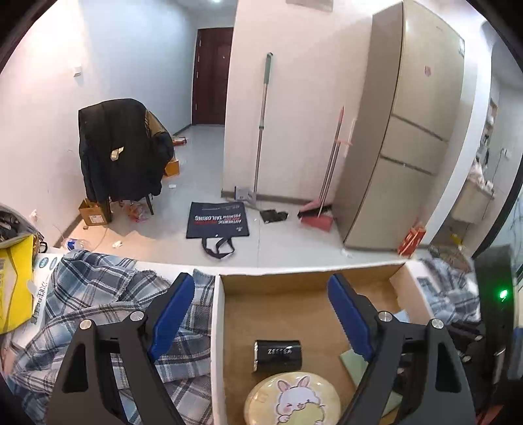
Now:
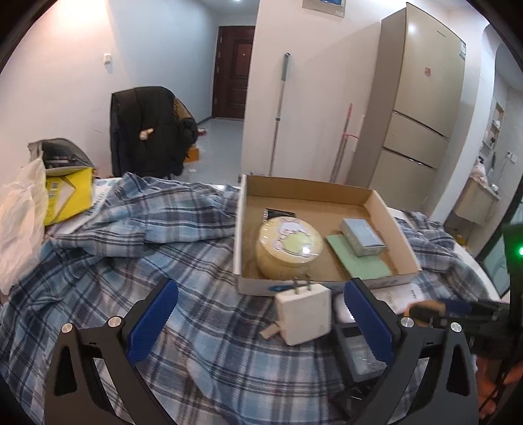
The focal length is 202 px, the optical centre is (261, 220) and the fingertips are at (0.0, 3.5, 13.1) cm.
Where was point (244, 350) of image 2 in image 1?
out of view
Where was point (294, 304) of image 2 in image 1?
out of view
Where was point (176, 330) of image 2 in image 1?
out of view
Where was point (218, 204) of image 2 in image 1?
[183, 320]
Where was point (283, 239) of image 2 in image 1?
[284, 422]
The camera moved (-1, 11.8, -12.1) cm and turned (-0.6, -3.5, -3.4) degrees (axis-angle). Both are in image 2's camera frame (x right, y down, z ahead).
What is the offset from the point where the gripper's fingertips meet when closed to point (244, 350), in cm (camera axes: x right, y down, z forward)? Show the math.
Match in image 1: out of view, so can't triangulate
Depth by eye ≈ 15.6 cm
Right of the camera ≈ -1.5 cm
Down from the camera ≈ 11.9 cm
From the fingertips = (right, down, depth) - fingertips = (-1.5, 11.9, 15.6) - (0.0, 3.5, 13.1) = (-1.5, 8.4, 2.5) cm
Between the fingers? no
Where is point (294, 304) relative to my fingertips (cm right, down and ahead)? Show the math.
Match in image 1: out of view, so can't triangulate
Depth by eye ≈ 15.5 cm
Right of the camera ≈ 2.7 cm
Down from the camera ≈ 7.0 cm
From the fingertips = (right, down, depth) - fingertips = (2.7, 7.0, 15.5) - (0.0, 3.5, 13.1) = (2.7, 3.5, 2.4) cm
Between the fingers? no
